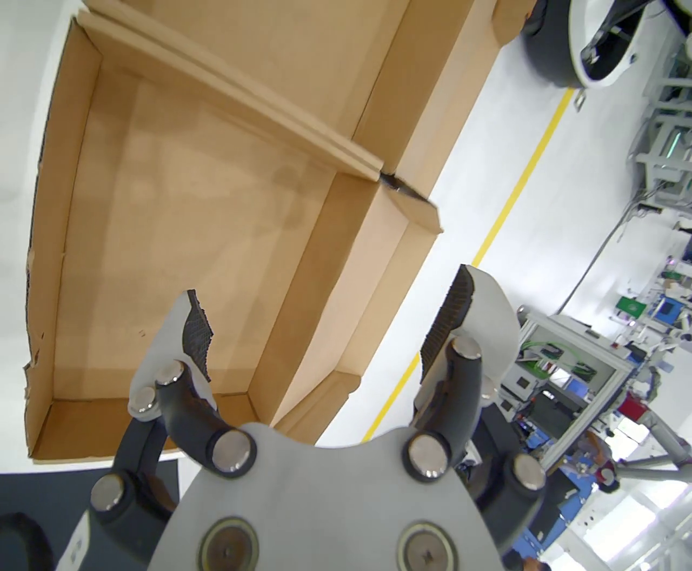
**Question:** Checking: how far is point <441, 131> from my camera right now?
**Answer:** 15.6 in

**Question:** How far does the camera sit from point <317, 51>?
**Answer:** 8.5 in

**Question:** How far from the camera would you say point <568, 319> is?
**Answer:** 93.4 in

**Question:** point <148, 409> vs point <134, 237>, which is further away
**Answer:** Point <134, 237>

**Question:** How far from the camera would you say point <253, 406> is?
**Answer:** 13.1 in

